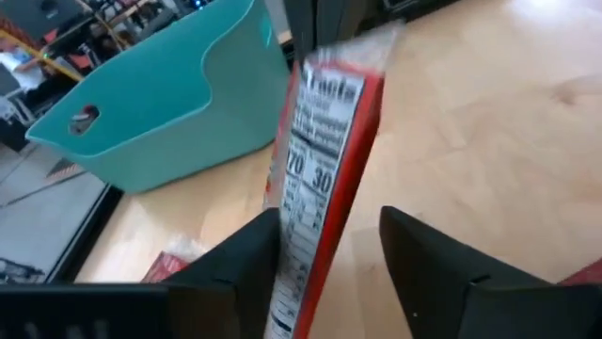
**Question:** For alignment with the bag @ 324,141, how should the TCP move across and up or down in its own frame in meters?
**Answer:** Go 0.004 m to the left and 0.035 m up.

